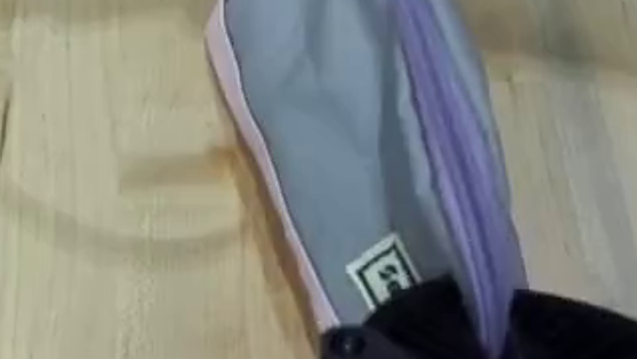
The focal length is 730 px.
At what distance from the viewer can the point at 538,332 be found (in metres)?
0.166

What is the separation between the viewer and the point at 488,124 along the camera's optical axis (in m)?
0.199

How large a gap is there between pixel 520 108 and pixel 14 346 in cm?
22.5

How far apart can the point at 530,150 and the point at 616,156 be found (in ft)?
0.124

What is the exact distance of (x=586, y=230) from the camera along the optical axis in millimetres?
297

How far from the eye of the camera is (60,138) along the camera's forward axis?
0.946ft

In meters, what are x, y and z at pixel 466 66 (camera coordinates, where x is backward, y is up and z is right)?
(-0.204, 0.030, 0.040)

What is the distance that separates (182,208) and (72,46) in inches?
3.44

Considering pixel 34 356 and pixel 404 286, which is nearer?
pixel 404 286

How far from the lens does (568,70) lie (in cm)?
33.4

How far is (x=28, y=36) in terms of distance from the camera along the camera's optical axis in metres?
0.308

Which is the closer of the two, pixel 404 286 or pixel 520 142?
pixel 404 286

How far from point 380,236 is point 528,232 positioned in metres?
0.106

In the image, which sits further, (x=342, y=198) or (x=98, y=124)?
(x=98, y=124)

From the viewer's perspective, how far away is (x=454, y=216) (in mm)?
191

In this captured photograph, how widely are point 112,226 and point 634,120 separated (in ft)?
0.743

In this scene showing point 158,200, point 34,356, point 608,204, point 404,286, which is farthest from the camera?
point 608,204

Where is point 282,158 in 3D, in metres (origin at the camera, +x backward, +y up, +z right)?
(-0.232, 0.006, -0.011)

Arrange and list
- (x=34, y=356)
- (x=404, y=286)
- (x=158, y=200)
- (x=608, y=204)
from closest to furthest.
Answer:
(x=404, y=286) < (x=34, y=356) < (x=158, y=200) < (x=608, y=204)

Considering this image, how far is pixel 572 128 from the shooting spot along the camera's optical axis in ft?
1.049

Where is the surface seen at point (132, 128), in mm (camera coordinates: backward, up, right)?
(-294, 20, -74)

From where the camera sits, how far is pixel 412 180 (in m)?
0.206

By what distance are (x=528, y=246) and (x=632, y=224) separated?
4.7 centimetres
